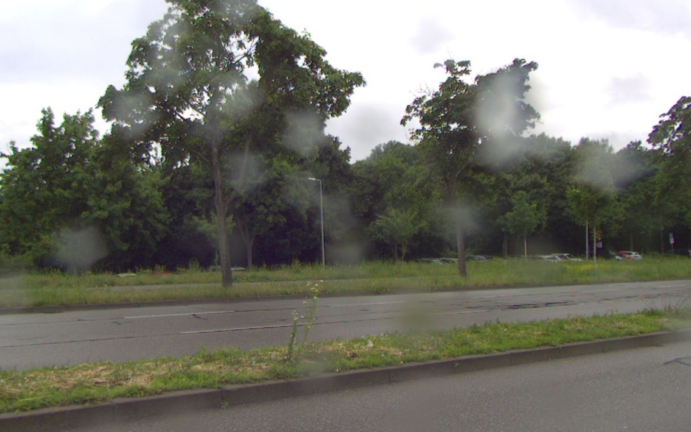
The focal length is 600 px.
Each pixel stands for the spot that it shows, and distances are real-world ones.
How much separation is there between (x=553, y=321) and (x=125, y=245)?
3544 centimetres

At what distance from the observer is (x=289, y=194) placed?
137 ft

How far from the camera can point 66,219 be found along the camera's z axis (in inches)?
1398

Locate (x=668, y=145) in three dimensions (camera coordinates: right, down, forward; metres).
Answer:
(20.94, -4.35, 43.14)

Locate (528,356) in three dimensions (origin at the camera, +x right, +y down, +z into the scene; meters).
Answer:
(2.27, 1.71, 7.93)

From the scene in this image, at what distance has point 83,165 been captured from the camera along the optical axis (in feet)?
113

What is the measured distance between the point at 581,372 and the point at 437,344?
5.38ft

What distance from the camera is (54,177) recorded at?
1337 inches

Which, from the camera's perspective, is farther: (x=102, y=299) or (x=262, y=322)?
(x=102, y=299)

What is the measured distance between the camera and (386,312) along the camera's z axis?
44.1 feet

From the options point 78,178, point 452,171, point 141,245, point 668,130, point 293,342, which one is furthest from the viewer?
point 668,130

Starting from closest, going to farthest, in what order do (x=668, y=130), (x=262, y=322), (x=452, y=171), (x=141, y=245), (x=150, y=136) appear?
1. (x=262, y=322)
2. (x=150, y=136)
3. (x=452, y=171)
4. (x=141, y=245)
5. (x=668, y=130)

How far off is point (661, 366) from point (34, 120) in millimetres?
35293

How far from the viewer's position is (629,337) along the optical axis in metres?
9.57

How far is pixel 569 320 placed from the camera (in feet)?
31.3

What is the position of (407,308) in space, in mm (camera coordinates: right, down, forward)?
(1395, 2076, 14251)

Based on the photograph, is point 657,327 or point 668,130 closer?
point 657,327

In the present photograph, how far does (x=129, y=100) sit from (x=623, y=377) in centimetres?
1565

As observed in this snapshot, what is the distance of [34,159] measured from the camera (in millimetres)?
33419

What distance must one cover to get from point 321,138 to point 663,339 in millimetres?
40958

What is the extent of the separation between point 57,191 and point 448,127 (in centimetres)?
2185

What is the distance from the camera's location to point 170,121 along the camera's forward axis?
21030 millimetres

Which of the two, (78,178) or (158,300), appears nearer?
(158,300)
